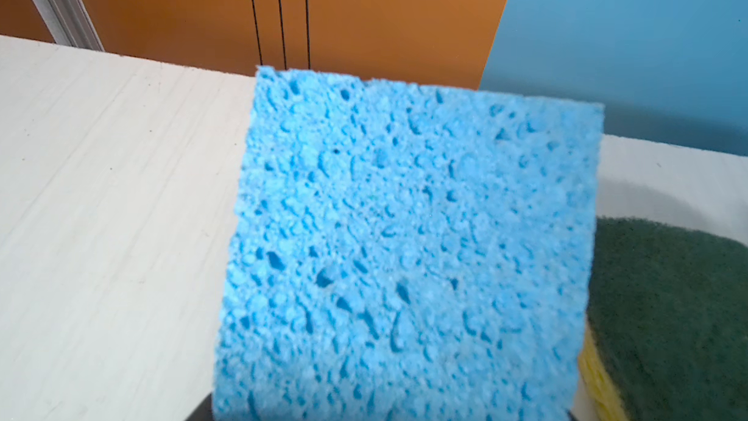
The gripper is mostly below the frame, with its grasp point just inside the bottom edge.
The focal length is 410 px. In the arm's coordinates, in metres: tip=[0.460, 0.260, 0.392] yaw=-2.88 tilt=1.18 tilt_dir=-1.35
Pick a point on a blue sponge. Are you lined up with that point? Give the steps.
Blue sponge: pixel (402, 337)
Where the gripper would land, going straight down: (381, 411)
Gap right in the image ≈ 0.001 m
Gap up in the image ≈ 0.002 m
Image right, in the arm's axes = (cos(yaw), sin(yaw)) = (cos(-2.88), sin(-2.88)) = (-0.966, -0.259)
Image up, in the arm's axes = (-sin(yaw), cos(yaw)) = (0.259, -0.966)
Move = gap right · image right + gap up · image up = 0.001 · (-0.966, -0.259) + 0.002 · (0.259, -0.966) = (0.000, -0.002) m
New position = tip + move = (0.460, 0.260) + (0.000, -0.002) = (0.460, 0.258) m
Length of the move = √(0.000² + (-0.002)²) = 0.002 m
Lined up (within 0.02 m)? 0.002 < 0.02, so yes
